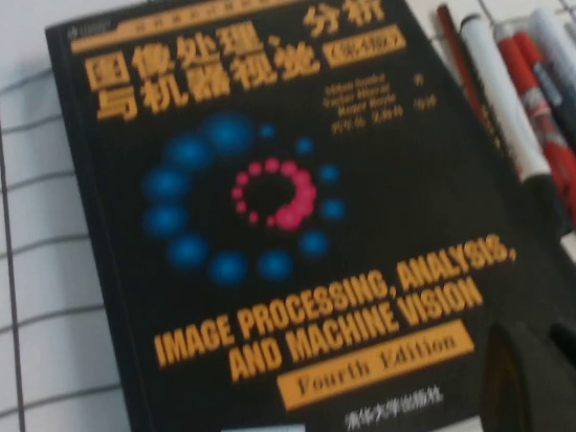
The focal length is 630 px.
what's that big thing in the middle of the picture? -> a book
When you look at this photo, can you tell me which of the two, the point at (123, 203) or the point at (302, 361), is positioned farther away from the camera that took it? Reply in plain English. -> The point at (123, 203) is further.
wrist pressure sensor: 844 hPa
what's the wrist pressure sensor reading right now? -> 844 hPa
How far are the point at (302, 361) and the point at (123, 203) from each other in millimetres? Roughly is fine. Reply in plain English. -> That's roughly 107 mm.
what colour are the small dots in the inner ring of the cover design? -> they're pink.
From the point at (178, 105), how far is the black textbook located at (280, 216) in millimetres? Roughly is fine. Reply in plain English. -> 80 mm or so.
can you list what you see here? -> there's a book, some pens or markers, a white surface with a dark grid of lines, and part of a dark gripper at the lower right.
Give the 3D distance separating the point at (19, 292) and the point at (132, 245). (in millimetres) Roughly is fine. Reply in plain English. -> About 65 mm, straight-line.
